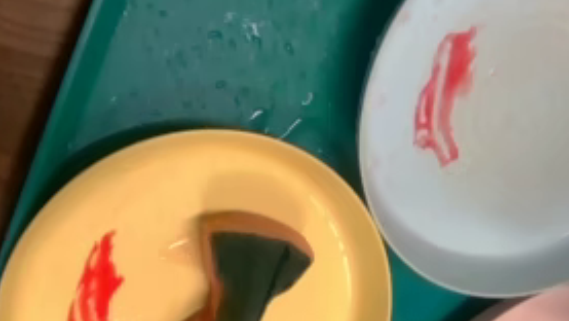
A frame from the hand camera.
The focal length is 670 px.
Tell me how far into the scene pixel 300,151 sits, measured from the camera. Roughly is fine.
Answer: 30 centimetres
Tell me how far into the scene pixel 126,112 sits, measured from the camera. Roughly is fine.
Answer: 28 centimetres
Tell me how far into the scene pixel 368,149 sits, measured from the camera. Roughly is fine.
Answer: 31 centimetres
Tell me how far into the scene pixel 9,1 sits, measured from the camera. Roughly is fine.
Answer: 26 centimetres
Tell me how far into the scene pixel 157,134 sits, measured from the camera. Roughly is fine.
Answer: 29 centimetres
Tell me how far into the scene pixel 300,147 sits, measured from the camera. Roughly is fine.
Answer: 32 centimetres
